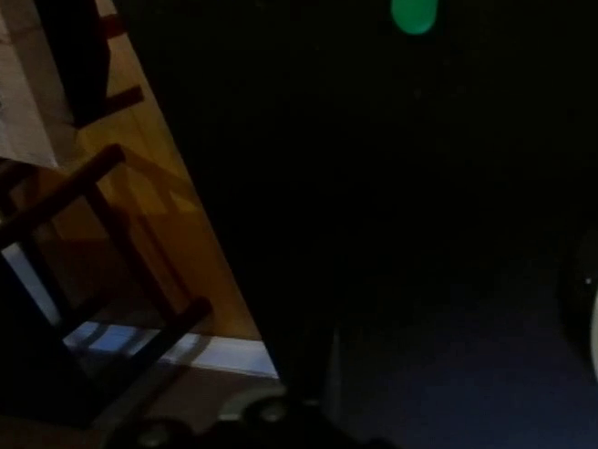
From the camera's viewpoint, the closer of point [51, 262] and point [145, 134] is point [145, 134].
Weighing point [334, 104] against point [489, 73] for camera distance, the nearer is point [489, 73].
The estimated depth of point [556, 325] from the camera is 37.5cm.
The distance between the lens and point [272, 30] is 38.2cm.
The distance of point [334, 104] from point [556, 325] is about 18.2cm.
